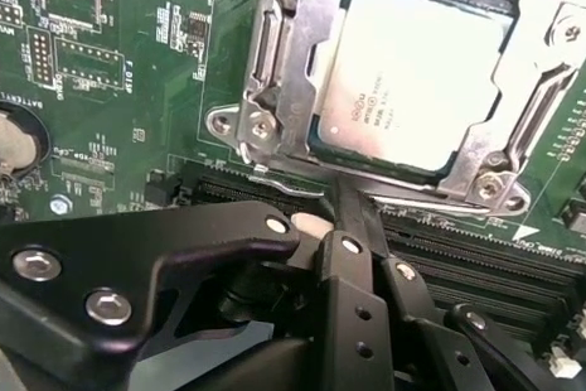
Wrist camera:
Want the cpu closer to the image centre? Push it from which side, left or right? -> right
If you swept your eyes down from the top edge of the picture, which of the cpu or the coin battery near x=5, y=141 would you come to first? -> the cpu
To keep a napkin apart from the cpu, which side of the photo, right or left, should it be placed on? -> left
